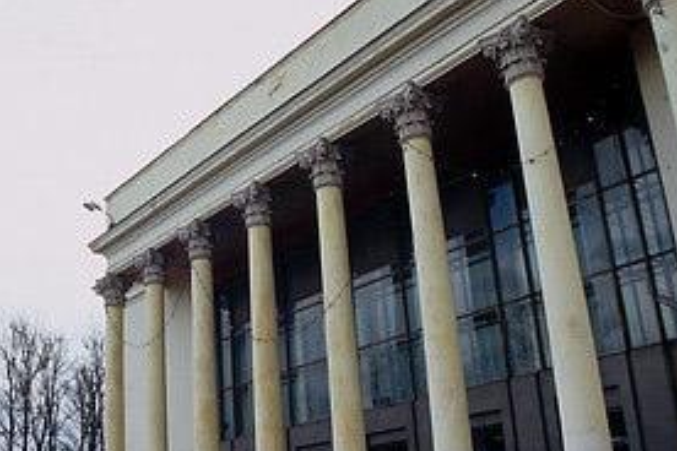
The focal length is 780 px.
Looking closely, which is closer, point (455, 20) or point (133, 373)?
point (455, 20)

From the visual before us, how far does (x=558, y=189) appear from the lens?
1435 cm

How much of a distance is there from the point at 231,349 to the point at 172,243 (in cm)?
453

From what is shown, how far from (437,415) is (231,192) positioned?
8936mm

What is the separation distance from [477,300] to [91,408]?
30.1 metres

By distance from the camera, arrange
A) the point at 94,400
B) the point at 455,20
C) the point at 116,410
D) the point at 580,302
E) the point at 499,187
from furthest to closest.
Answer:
1. the point at 94,400
2. the point at 116,410
3. the point at 499,187
4. the point at 455,20
5. the point at 580,302

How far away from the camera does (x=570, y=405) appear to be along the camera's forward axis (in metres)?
13.3

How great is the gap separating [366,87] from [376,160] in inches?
115

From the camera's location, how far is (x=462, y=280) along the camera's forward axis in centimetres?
1978

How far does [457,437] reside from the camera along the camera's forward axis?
579 inches

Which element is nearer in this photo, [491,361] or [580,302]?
[580,302]

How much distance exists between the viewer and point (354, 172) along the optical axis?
67.9ft

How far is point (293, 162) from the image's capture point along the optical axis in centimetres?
1930

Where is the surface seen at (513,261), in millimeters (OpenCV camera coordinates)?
(3993, 855, 18973)

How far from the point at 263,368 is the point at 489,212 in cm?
671

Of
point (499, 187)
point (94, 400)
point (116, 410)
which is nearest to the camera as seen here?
point (499, 187)

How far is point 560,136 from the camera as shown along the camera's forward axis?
728 inches

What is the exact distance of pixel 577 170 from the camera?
1812 cm

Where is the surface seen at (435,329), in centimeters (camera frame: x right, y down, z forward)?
(177, 200, 1519)

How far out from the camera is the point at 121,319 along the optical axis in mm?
25048

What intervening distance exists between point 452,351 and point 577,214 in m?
4.93

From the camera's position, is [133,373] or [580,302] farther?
[133,373]

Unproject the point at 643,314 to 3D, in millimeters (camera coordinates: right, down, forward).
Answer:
(5982, 1814, 16560)
